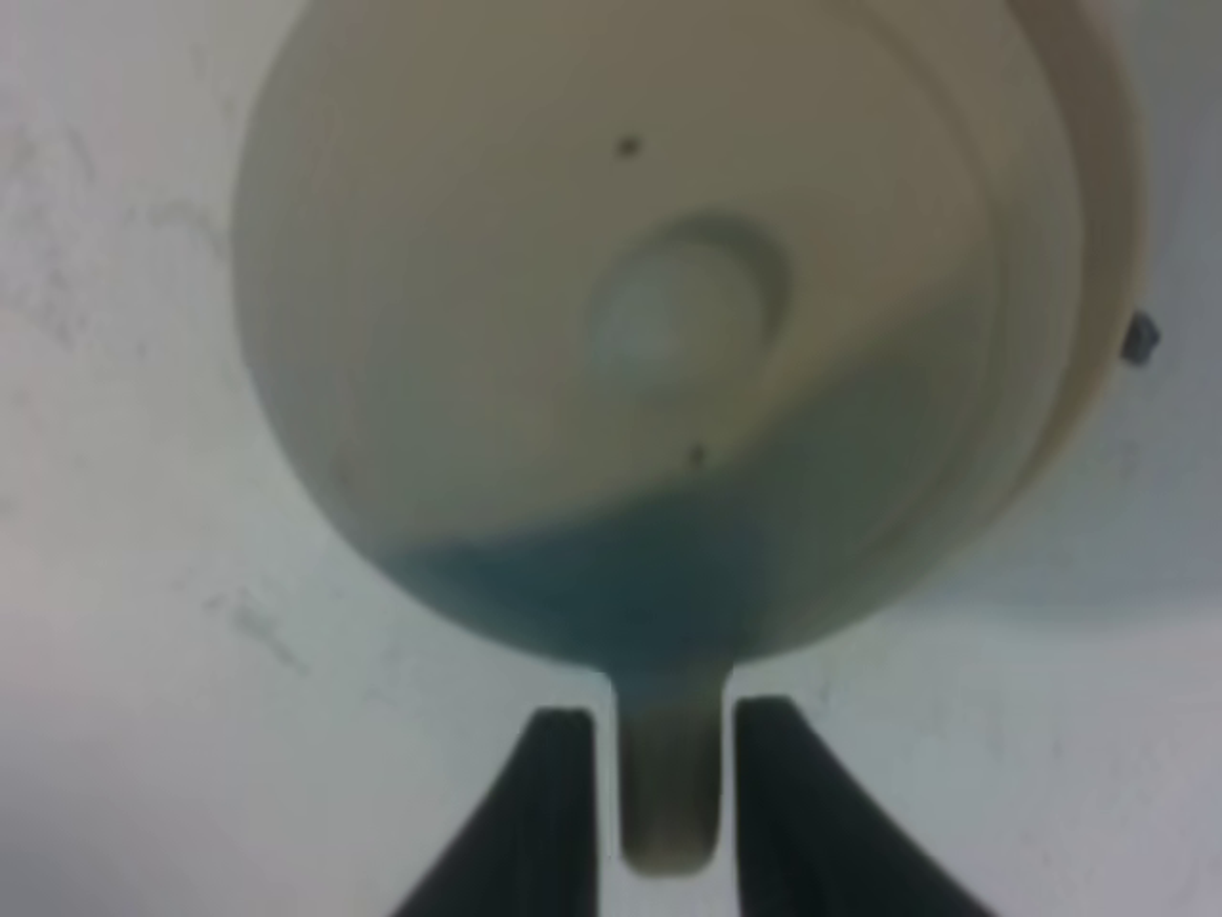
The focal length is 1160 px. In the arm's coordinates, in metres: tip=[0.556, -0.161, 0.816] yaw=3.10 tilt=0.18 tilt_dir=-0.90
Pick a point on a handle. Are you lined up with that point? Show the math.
Handle: pixel (673, 849)
Where the gripper would land: (658, 598)
Gap right in the picture: about 0.004 m
Gap up in the picture: about -0.018 m
Picture right, in the arm's axes = (cos(yaw), sin(yaw)) = (cos(3.10), sin(3.10)) = (-0.999, 0.042)
Picture up, in the arm's axes = (-sin(yaw), cos(yaw)) = (-0.042, -0.999)
Move = gap right * picture right + gap up * picture up = 0.004 * (-0.999, 0.042) + (-0.018) * (-0.042, -0.999) = (-0.003, 0.018) m
New position = tip + move = (0.556, -0.161) + (-0.003, 0.018) = (0.553, -0.143) m
Length of the move = sqrt((-0.003)^2 + 0.018^2) = 0.018 m
Lined up (within 0.02 m)? 0.018 < 0.02, so yes
